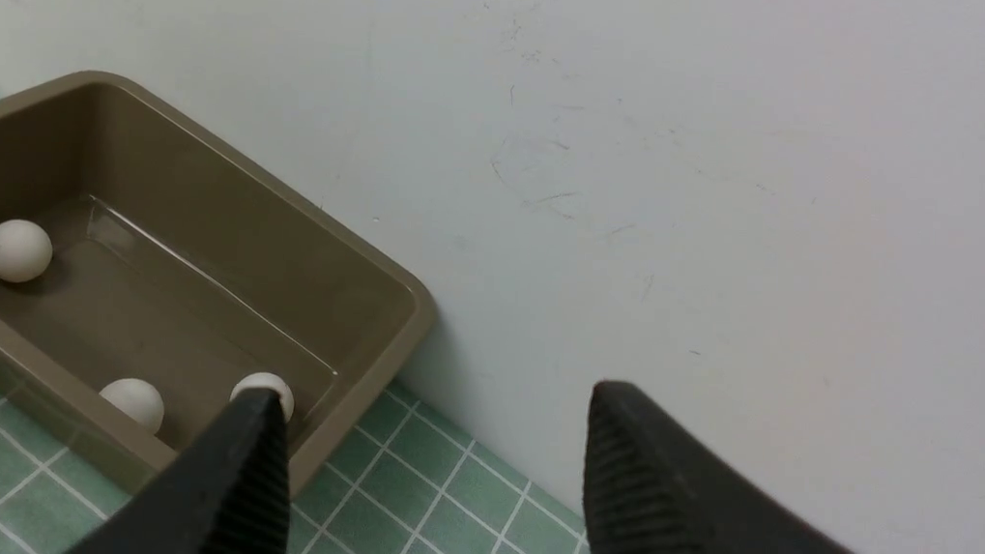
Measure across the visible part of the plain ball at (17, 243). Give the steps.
Real size ≈ 4.2 cm
Edge pixels: (17, 219), (17, 282)
Size in the image = 282 - 219 = 63 px
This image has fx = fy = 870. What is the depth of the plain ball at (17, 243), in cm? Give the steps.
Distance from the camera = focal length · real size / size in the image = 870 · 4.2 / 63 = 58.0 cm
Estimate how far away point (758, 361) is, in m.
0.519
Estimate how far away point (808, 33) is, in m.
0.431
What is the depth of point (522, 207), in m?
0.546
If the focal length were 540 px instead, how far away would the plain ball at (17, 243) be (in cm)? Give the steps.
Distance from the camera = focal length · real size / size in the image = 540 · 4.2 / 63 = 36.0 cm
